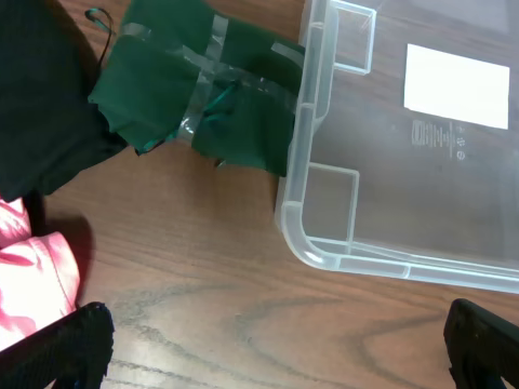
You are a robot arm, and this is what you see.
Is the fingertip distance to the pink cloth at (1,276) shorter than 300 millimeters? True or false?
true
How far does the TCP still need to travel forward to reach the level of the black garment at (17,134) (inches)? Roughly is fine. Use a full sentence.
The forward offset of the black garment at (17,134) from the gripper's fingertips along the gripper's pointing direction is 7 inches.
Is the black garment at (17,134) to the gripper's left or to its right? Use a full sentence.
To bring the tool in line with the black garment at (17,134), nudge it left.
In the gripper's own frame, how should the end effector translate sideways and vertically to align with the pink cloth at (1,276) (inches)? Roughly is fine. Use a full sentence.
To line the gripper up with the pink cloth at (1,276) in its own frame, it should move 7 inches left and 3 inches down.
